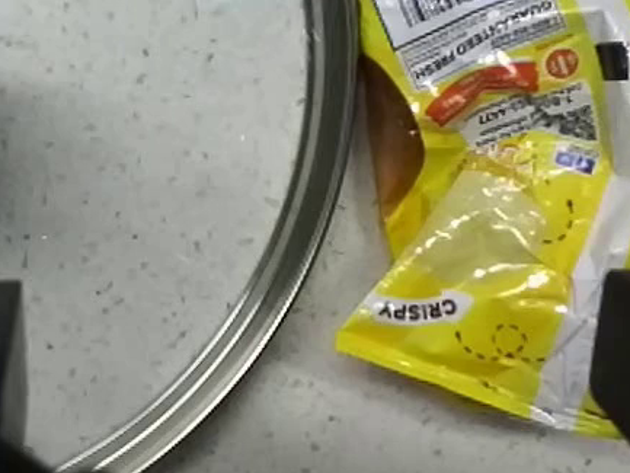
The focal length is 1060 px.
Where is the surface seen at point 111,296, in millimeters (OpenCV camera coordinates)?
(-60, 18, 308)

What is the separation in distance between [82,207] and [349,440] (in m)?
0.113

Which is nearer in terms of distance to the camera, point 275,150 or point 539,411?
point 539,411

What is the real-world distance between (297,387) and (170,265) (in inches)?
2.22

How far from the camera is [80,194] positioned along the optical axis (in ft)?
0.984

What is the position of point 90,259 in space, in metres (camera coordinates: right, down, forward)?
(-0.065, 0.007, 0.304)

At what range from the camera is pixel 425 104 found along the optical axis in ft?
0.981

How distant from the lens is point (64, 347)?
306mm

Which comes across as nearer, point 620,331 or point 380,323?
point 620,331

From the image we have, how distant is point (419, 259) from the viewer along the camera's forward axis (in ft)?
0.958

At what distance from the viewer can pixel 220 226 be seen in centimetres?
31.6

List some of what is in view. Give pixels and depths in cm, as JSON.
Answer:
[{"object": "crumpled yellow snack bag", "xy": [525, 166], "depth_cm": 29.4}]

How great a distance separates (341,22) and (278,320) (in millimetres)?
87

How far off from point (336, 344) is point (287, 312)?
0.028 metres

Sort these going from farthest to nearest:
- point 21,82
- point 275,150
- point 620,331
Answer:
point 275,150
point 21,82
point 620,331

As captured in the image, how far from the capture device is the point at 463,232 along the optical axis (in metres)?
0.291

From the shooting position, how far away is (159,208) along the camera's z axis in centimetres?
30.9

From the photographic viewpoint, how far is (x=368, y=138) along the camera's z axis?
0.319 m
